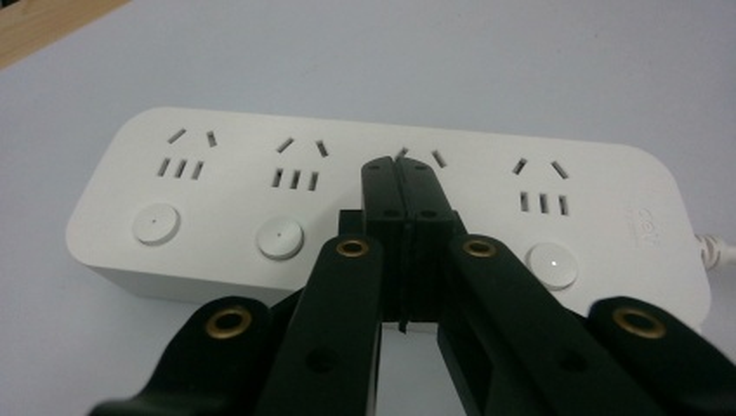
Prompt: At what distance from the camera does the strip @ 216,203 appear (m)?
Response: 0.126

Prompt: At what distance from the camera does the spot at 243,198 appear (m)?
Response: 0.127

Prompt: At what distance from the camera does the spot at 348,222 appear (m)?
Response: 0.094

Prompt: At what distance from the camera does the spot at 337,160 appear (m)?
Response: 0.134

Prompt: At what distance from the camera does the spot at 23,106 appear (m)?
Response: 0.189

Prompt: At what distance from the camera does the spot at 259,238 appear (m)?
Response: 0.118

